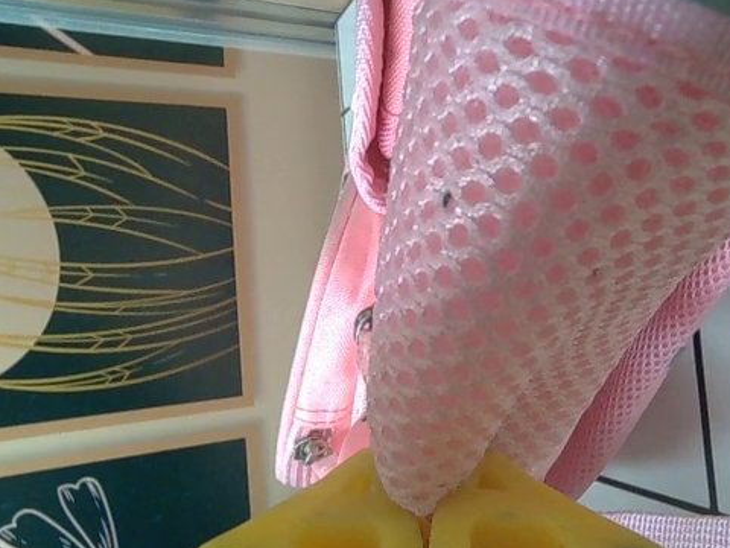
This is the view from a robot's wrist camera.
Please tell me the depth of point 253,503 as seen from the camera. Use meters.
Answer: 0.628 m
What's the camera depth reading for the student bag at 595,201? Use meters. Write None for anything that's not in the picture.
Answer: 0.060 m
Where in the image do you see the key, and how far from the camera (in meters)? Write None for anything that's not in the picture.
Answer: None
